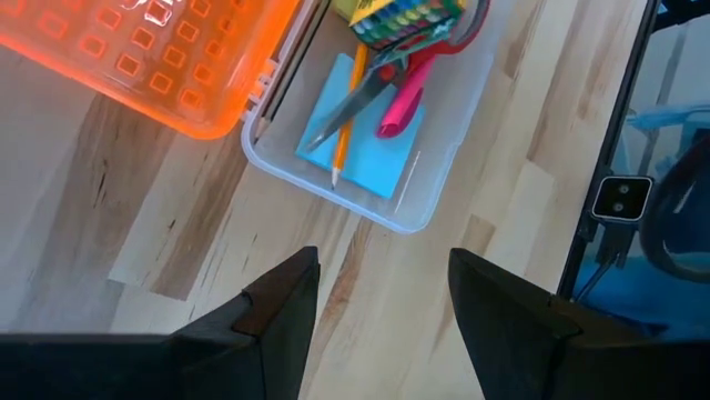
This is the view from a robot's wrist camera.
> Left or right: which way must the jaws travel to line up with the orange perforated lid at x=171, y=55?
Left.
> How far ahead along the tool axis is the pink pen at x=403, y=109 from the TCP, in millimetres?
162 millimetres.
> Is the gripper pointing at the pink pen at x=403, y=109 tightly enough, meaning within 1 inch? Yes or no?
No.
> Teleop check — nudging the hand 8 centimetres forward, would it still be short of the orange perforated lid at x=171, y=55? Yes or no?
Yes.
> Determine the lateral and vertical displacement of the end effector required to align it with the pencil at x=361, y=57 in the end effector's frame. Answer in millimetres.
8 millimetres to the left, 66 millimetres up.
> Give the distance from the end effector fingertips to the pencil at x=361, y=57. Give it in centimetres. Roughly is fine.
18 centimetres.
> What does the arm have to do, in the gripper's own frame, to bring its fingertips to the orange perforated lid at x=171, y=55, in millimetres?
119 millimetres to the left, 66 millimetres up, 128 millimetres forward.
